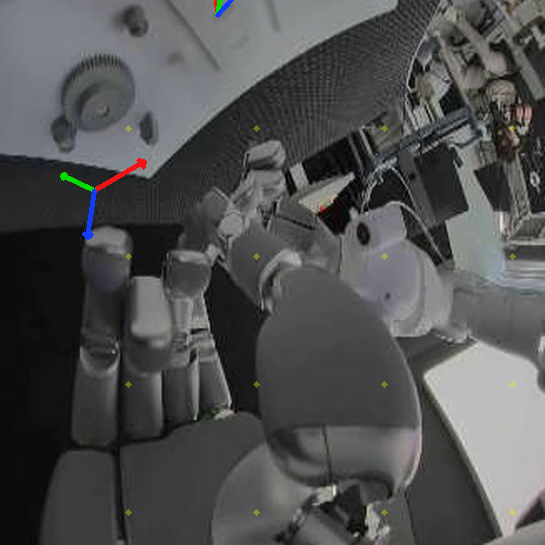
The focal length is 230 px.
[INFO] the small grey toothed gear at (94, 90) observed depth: 11 cm
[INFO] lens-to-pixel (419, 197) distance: 103 cm
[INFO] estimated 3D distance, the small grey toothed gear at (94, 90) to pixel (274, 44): 17 cm
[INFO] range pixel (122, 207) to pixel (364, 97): 50 cm
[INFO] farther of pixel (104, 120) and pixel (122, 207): Pixel (122, 207)
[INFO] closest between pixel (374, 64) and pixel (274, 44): Pixel (274, 44)
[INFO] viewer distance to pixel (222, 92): 22 cm
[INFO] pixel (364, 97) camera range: 40 cm
